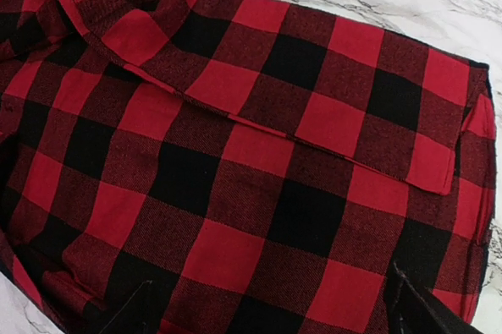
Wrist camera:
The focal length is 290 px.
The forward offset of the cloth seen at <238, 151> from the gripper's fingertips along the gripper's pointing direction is ten centimetres.
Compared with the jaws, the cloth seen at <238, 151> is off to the left.
